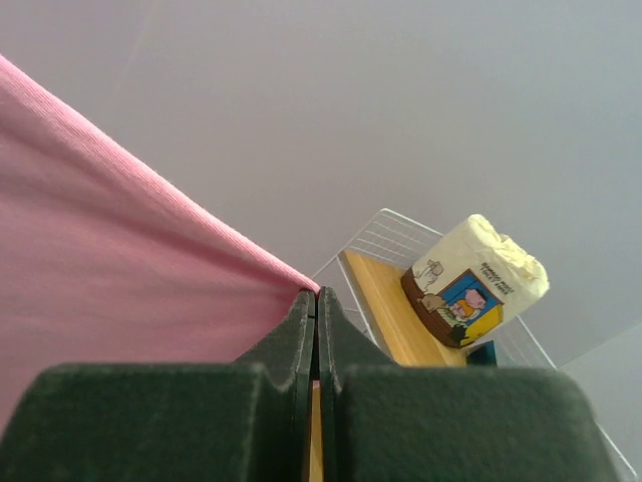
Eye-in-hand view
Looking at this photo, is the spot at x=497, y=322 or the spot at x=261, y=100 farther from where the picture was taken?
Options: the spot at x=497, y=322 | the spot at x=261, y=100
the spot at x=261, y=100
How far is the spot at x=500, y=124 beyond the spot at x=110, y=212 as seen from the camera?
Options: 84.6 centimeters | 56.5 centimeters | 37.7 centimeters
37.7 centimeters
Need depth of the spot at x=56, y=187 from the camera.
Options: 8.8 centimeters | 13.1 centimeters
13.1 centimeters
What is the distance between the camera and the spot at x=444, y=149?
Options: 109.6 centimeters | 54.2 centimeters
54.2 centimeters
Give me the range from the camera to the spot at x=594, y=281.
Options: 54.9 centimeters | 25.3 centimeters
54.9 centimeters
